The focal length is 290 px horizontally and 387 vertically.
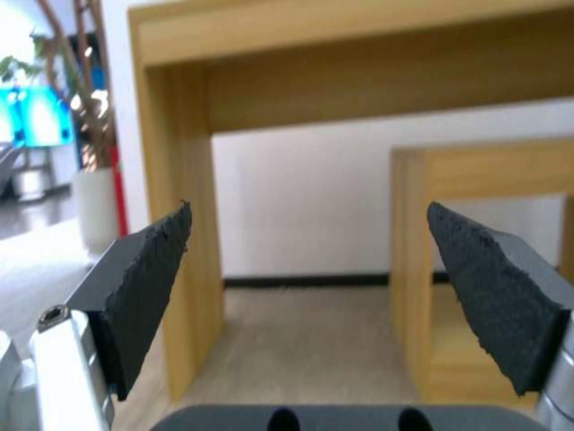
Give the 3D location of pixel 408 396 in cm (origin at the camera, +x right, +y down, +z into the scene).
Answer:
(30.6, 34.1, 72.3)

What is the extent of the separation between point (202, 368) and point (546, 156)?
0.968 m

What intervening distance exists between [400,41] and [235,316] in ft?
3.034

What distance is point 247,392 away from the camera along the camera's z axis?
30.97 inches

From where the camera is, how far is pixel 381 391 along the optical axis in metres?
0.746

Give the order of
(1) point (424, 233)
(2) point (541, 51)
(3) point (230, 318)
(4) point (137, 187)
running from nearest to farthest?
(1) point (424, 233) < (2) point (541, 51) < (3) point (230, 318) < (4) point (137, 187)

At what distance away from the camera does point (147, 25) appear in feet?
2.185

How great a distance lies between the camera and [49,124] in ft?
18.770

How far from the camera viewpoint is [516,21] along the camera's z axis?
0.816 meters

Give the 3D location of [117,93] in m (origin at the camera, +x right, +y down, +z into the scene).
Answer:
(-0.770, -0.416, 1.307)

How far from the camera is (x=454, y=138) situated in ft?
3.796

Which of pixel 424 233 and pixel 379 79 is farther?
pixel 379 79

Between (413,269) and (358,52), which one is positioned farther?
(358,52)

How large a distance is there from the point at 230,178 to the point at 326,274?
21.28 inches

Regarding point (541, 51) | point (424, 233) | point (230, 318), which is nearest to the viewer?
point (424, 233)

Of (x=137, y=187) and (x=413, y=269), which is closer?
(x=413, y=269)

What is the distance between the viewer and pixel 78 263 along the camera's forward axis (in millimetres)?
1911

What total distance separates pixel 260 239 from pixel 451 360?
33.06 inches

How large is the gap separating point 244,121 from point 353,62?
38.5cm

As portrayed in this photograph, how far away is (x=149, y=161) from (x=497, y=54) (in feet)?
3.285

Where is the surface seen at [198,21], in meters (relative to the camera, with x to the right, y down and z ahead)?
(-0.200, -0.327, 0.650)

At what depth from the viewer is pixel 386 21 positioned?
597 millimetres

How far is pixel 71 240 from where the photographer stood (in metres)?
2.458
